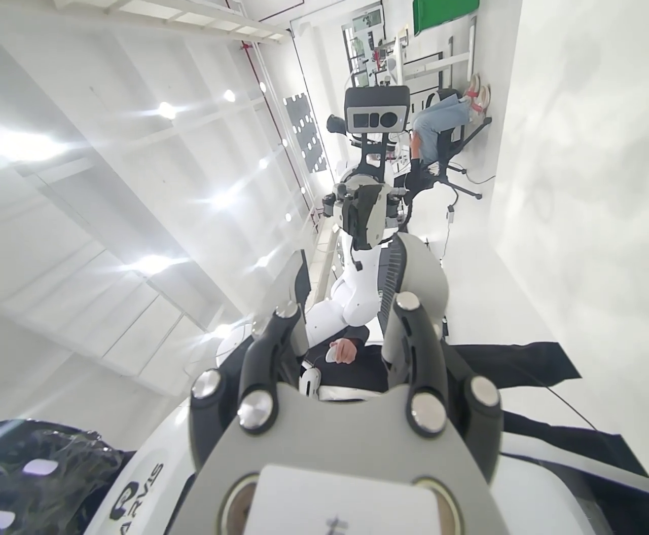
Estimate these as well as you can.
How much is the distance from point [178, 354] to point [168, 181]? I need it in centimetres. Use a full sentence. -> Taking depth into account, point [178, 354] and point [168, 181] are 305.7 centimetres apart.
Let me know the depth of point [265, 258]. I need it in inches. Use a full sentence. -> Point [265, 258] is at a depth of 217.8 inches.
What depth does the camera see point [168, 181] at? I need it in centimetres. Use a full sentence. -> In this image, the depth of point [168, 181] is roughly 372.2 centimetres.
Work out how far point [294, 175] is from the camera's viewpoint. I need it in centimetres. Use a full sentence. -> From the viewpoint of this photo, point [294, 175] is 688.7 centimetres away.
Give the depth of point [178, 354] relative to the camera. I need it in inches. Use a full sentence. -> Point [178, 354] sits 161.6 inches from the camera.
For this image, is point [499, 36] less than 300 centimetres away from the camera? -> Yes.
